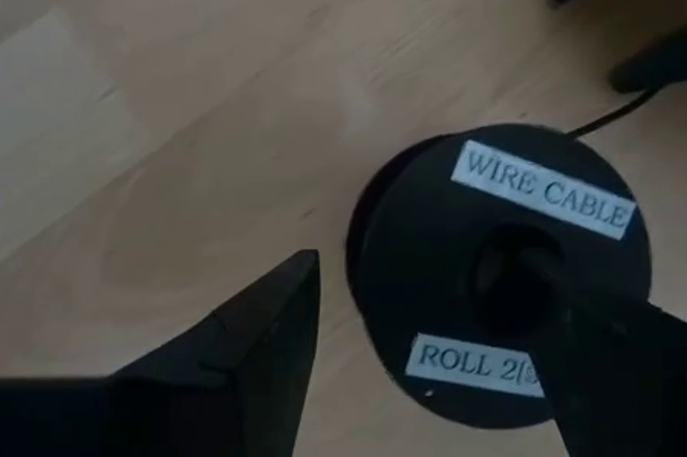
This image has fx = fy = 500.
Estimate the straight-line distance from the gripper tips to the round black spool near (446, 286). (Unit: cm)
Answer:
About 0.8 cm
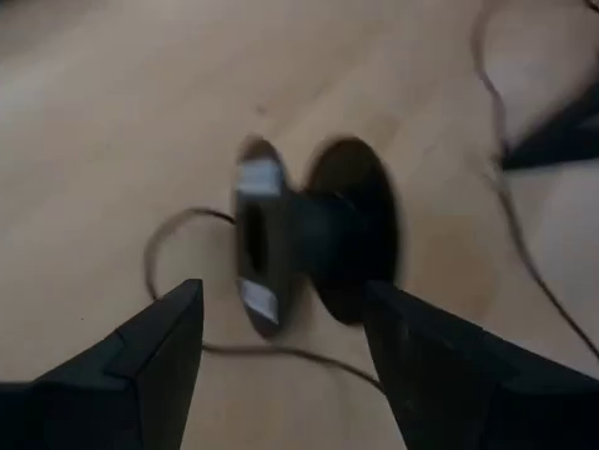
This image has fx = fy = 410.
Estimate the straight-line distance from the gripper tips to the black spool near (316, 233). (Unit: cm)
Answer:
About 3.3 cm
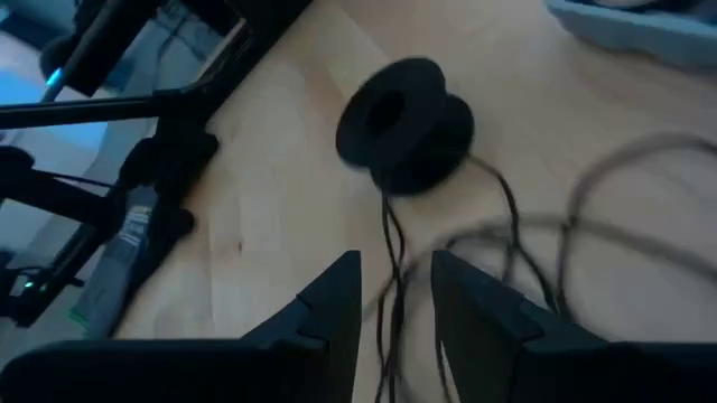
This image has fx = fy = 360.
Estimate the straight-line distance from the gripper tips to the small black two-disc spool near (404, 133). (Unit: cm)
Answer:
About 8.1 cm
